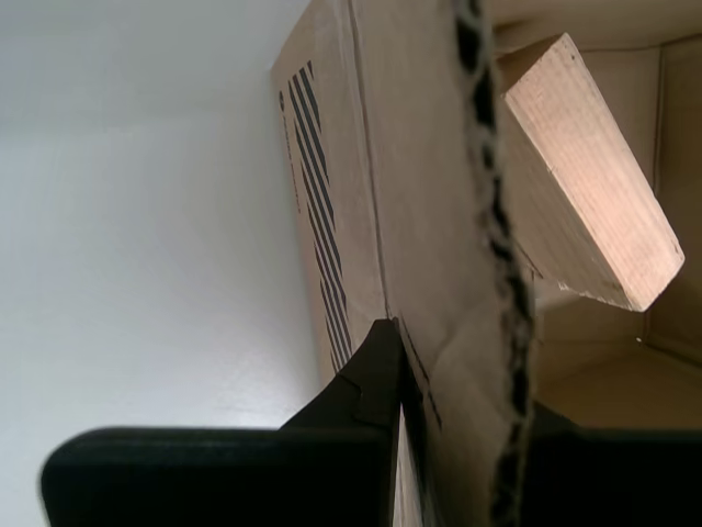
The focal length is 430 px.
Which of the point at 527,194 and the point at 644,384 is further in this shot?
the point at 644,384

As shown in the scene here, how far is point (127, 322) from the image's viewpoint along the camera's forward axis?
189mm

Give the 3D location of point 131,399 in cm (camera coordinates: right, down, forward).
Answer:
(-10.5, 5.9, 19.7)

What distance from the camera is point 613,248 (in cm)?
18.7

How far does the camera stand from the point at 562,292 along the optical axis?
10.51 inches

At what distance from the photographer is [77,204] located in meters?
0.17

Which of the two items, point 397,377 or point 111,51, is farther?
point 111,51

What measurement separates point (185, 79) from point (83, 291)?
98mm

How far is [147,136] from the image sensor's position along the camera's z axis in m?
0.17

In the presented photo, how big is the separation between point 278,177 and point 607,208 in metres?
0.14

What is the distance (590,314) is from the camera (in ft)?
0.91

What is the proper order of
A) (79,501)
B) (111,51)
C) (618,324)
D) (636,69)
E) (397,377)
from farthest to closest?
(618,324) → (636,69) → (111,51) → (397,377) → (79,501)

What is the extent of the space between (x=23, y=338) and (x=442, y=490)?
18.4 cm

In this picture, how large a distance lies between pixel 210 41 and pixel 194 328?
12.5cm

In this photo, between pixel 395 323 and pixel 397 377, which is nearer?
pixel 397 377

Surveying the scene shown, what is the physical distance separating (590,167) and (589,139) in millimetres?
11

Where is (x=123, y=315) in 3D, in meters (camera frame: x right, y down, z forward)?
(-0.103, 0.020, 0.188)

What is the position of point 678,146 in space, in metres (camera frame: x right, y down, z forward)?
(0.189, -0.073, 0.251)

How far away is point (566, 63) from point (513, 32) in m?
0.03

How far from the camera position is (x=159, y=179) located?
7.12 inches

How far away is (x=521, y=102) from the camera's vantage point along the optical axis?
15.8cm

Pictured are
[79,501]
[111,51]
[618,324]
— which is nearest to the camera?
[79,501]

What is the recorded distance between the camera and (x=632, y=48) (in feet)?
0.78
